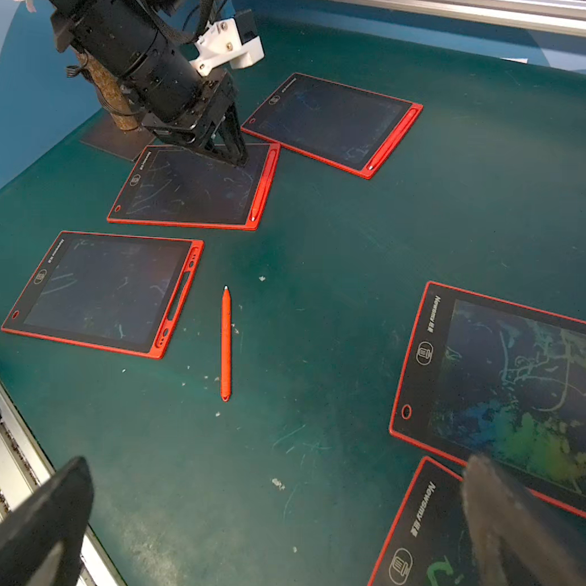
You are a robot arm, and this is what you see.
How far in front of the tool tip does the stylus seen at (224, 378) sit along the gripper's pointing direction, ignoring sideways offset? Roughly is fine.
Still 9 inches.
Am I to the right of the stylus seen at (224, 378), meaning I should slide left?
yes
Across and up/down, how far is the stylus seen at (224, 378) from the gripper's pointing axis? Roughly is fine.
Go 2 inches to the left and 7 inches down.
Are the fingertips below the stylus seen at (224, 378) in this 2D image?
Yes.
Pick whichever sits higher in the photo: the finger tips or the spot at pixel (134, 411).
The spot at pixel (134, 411) is higher in the photo.
